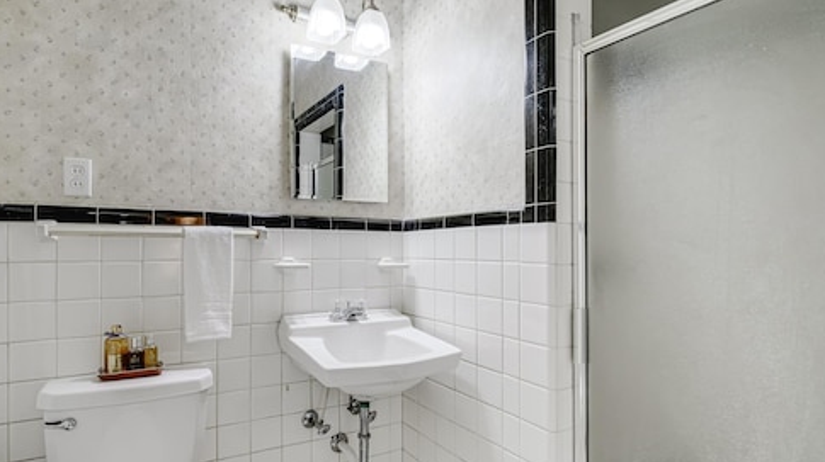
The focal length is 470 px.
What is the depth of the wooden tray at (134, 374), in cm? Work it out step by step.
Edges: (97, 377), (162, 370)
Physical span ≈ 19.6 cm
Span in the image = √((162 - 97)² + (377 - 370)²) = 65 px
Depth = focal length × physical span / span in the image = 470 × 19.6 / 65 = 141.7 cm
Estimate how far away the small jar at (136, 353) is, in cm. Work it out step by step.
Edges: (135, 335), (134, 370)
Physical span ≈ 10.7 cm
Span in the image = √((135 - 134)² + (370 - 335)²) = 35 px
Depth = focal length × physical span / span in the image = 470 × 10.7 / 35 = 143.7 cm
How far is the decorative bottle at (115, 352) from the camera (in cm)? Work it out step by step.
Edges: (116, 324), (114, 374)
Physical span ≈ 15.2 cm
Span in the image = √((116 - 114)² + (374 - 324)²) = 50 px
Depth = focal length × physical span / span in the image = 470 × 15.2 / 50 = 142.9 cm
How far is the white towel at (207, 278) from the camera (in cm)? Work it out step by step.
Edges: (207, 227), (207, 340)
Physical span ≈ 36.7 cm
Span in the image = 340 - 227 = 113 px
Depth = focal length × physical span / span in the image = 470 × 36.7 / 113 = 152.6 cm
